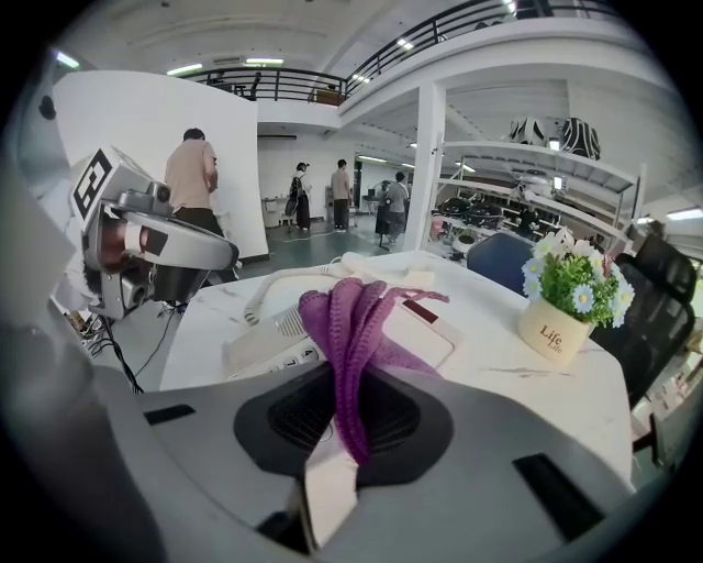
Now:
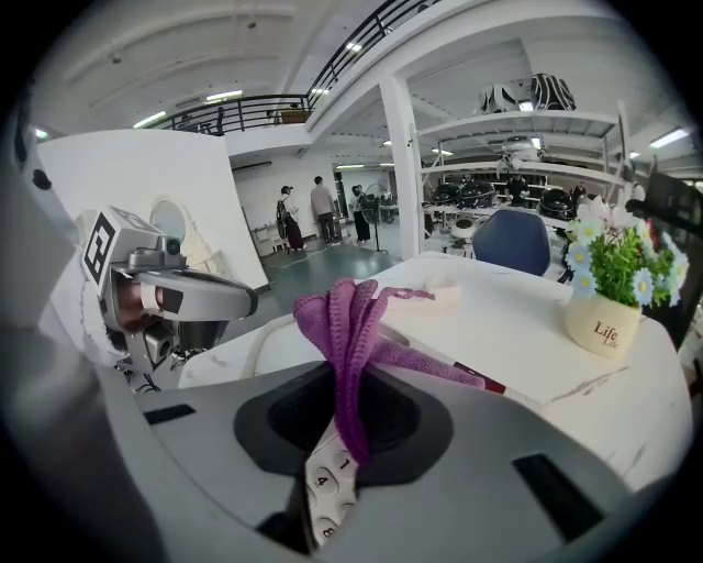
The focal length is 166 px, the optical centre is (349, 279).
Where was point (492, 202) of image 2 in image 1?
[497, 226]
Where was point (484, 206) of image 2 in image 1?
[489, 227]
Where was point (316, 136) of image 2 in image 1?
[346, 122]
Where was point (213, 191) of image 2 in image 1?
[235, 154]
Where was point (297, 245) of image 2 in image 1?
[303, 224]
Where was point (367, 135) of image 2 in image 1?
[396, 133]
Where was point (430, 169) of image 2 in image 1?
[447, 181]
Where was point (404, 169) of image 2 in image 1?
[423, 175]
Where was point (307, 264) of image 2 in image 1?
[309, 243]
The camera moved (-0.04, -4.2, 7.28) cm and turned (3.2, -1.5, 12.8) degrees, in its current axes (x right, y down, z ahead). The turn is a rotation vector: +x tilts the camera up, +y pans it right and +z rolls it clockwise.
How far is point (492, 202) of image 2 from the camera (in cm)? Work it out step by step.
Match in image 1: (497, 226)
Lens distortion: too large to triangulate
Depth ≈ 119.8 cm
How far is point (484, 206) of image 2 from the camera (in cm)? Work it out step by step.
Match in image 1: (489, 227)
Lens distortion: too large to triangulate
Depth ≈ 121.4 cm
